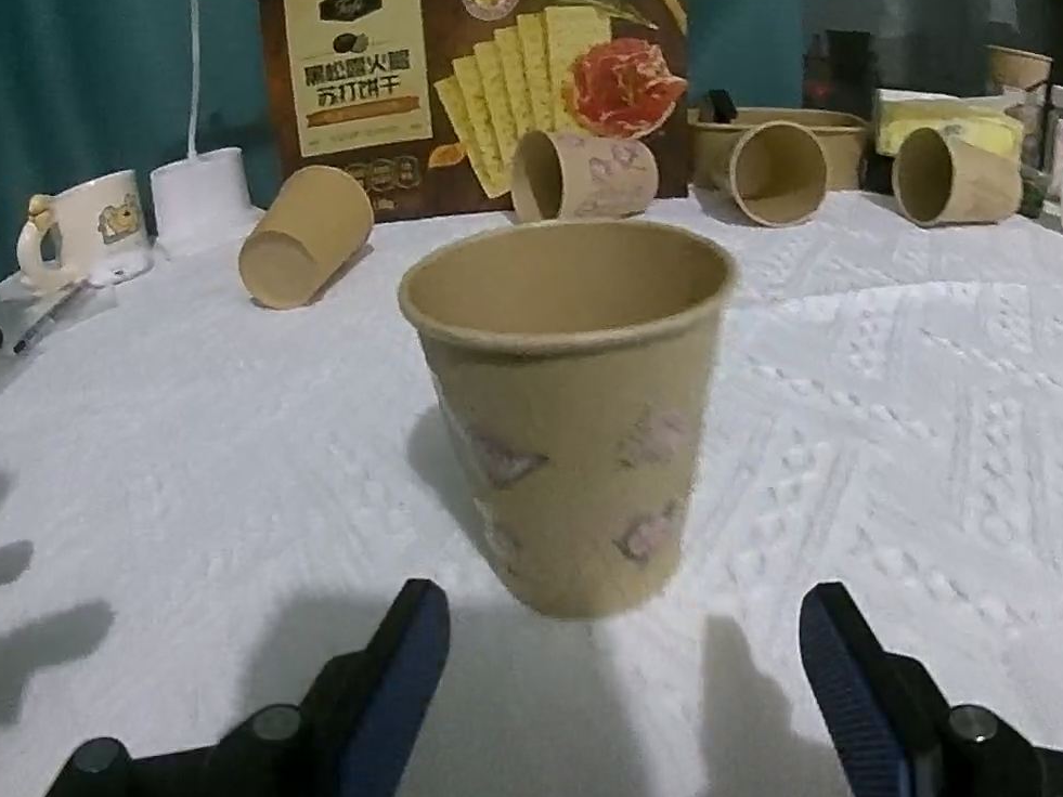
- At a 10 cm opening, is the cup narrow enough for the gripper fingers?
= yes
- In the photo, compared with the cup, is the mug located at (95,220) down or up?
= up
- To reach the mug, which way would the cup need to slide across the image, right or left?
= left
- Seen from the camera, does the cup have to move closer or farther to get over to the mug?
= farther
